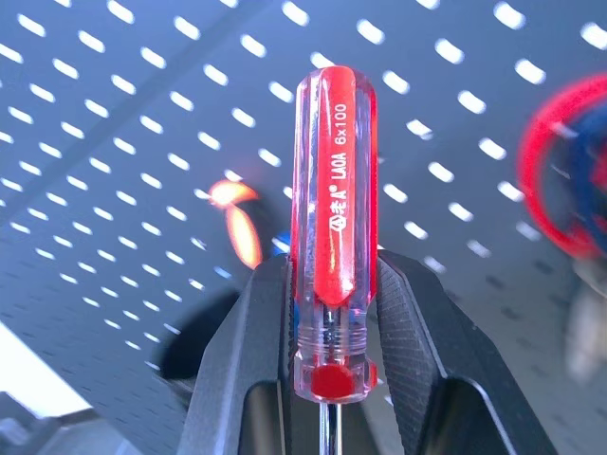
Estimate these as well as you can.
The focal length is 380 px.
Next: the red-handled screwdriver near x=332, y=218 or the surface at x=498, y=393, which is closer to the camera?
The surface at x=498, y=393
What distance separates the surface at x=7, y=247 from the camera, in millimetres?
265 mm
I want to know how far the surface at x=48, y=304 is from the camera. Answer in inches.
11.0 in
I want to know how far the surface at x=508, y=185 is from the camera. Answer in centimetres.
16.7 cm
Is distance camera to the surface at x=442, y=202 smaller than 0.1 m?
No
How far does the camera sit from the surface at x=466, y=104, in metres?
0.158 m
